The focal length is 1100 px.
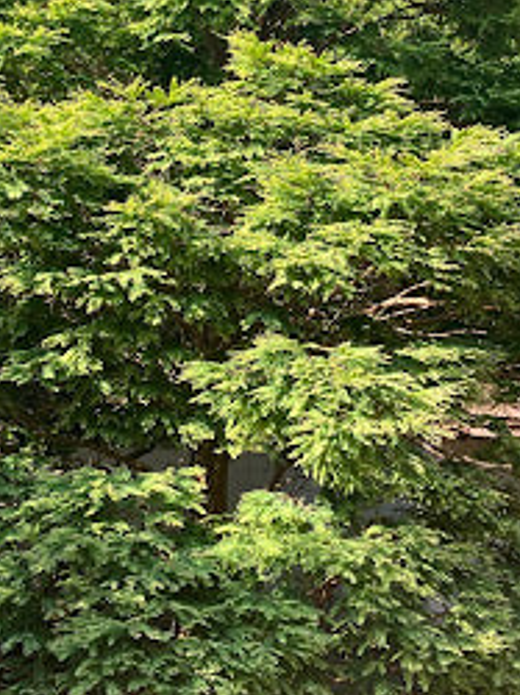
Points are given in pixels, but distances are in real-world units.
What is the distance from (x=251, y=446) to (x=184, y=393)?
52cm

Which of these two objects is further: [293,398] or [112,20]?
[112,20]

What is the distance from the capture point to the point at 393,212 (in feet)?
15.3

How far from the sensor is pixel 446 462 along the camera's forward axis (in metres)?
5.09

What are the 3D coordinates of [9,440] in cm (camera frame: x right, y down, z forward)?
(-120, 44, 526)

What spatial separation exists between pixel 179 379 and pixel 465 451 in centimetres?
146

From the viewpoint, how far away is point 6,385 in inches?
207

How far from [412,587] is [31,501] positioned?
1.58 metres

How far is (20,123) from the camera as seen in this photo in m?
4.64

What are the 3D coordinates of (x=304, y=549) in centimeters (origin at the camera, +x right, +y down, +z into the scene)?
(17, 79, 443)

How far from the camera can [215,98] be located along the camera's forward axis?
4770 mm

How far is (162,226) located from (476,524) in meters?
1.94

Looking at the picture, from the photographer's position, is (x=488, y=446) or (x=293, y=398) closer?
(x=293, y=398)

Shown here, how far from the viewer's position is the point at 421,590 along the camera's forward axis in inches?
178

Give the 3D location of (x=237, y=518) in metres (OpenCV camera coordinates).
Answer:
(-0.10, 0.73, 4.81)

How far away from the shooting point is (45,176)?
454 cm

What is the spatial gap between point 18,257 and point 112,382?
69cm

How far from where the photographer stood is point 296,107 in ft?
16.1

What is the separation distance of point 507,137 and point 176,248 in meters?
1.56

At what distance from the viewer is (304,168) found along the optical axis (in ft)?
14.5
